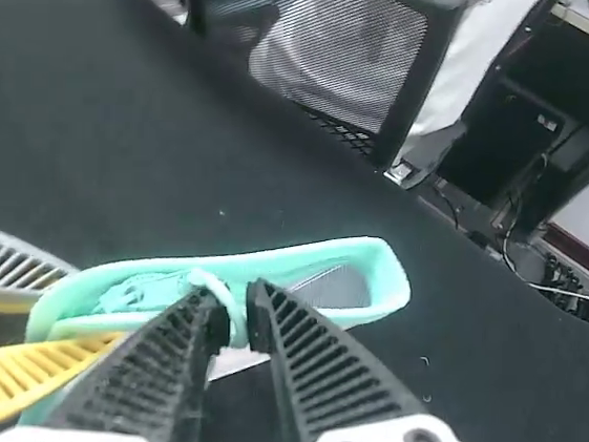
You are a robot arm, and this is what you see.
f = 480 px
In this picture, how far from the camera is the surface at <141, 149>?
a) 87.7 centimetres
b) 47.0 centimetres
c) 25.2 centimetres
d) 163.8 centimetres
b) 47.0 centimetres
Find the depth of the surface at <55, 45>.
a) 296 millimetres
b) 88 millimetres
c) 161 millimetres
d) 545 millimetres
d) 545 millimetres
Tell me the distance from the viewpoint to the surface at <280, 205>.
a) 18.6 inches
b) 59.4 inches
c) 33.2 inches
a) 18.6 inches
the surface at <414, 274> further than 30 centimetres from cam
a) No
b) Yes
b) Yes
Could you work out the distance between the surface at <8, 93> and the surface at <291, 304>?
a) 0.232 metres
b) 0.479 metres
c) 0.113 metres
b) 0.479 metres
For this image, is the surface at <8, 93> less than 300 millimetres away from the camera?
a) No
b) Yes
a) No
